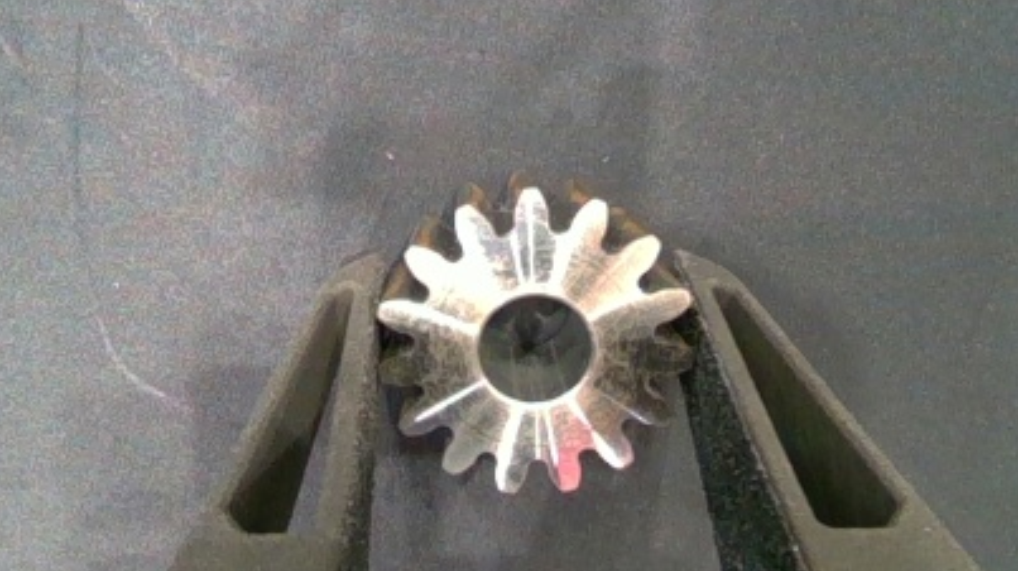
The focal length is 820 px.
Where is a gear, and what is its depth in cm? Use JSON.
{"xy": [534, 360], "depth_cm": 11.2}
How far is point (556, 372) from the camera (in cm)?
10.9
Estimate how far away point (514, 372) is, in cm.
11.0
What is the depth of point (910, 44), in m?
0.119
